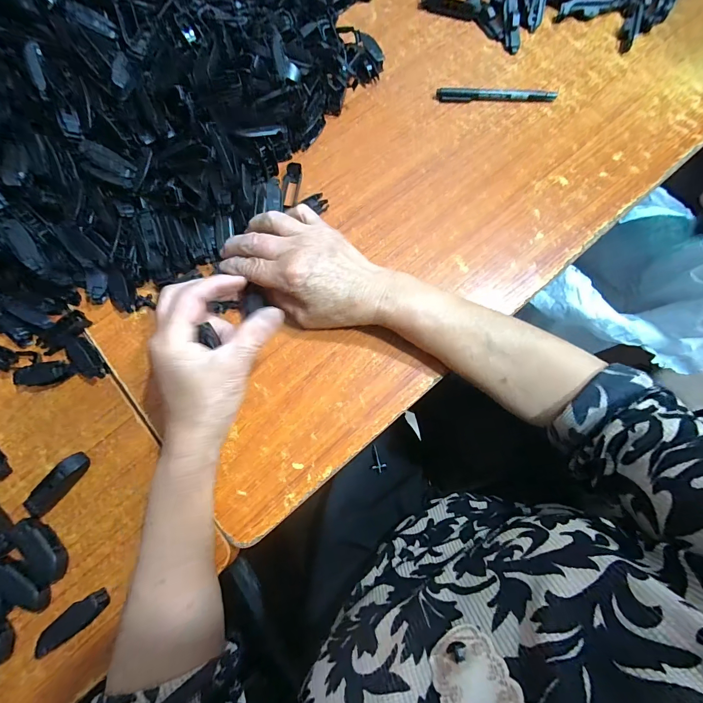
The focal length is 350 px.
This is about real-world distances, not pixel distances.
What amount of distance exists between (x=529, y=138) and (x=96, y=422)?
21.43 inches

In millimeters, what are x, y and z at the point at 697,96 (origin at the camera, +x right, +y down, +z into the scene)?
(409, -301, 415)

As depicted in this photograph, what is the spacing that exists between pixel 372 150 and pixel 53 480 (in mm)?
450

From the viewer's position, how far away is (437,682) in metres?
0.20

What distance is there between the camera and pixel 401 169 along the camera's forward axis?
1.291 feet

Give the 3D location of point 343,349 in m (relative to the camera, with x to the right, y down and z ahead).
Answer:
(-0.008, -0.002, 0.337)

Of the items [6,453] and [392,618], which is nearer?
[392,618]

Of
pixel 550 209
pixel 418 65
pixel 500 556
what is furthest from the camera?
pixel 418 65

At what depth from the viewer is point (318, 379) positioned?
13.04 inches

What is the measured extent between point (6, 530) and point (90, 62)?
429 mm

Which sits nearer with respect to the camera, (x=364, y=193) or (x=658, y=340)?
(x=364, y=193)

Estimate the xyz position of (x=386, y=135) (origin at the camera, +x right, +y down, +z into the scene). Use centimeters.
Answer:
(4.0, -25.1, 40.7)

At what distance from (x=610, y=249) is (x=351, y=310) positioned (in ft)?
1.91

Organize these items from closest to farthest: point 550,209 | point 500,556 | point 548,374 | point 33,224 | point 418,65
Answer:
point 500,556 → point 548,374 → point 33,224 → point 550,209 → point 418,65

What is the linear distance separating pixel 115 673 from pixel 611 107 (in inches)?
27.76

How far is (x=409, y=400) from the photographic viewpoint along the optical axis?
1.069 ft

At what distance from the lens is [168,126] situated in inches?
13.54

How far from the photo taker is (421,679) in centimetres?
20.3

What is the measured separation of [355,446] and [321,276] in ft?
0.50

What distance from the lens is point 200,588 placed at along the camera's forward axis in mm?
252

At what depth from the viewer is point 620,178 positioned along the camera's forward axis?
1.260 feet

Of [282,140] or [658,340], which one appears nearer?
[282,140]

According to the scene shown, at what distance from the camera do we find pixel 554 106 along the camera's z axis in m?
0.41
